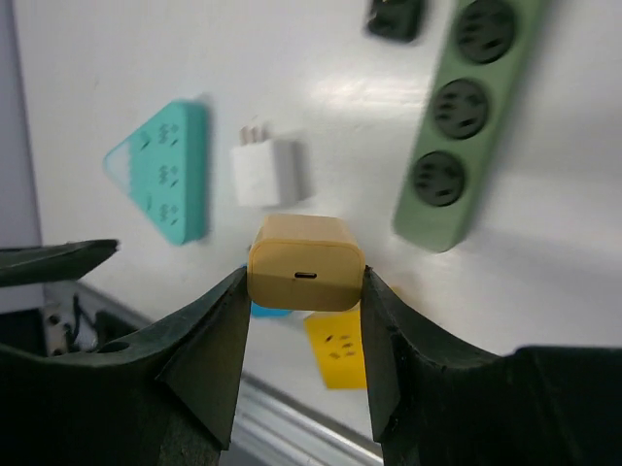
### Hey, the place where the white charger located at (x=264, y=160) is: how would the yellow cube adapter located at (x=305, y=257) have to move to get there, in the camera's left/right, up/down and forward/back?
Left by 4.1 centimetres, up by 6.9 centimetres, forward by 18.8 centimetres

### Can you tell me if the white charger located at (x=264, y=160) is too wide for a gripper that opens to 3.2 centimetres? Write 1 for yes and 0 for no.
1

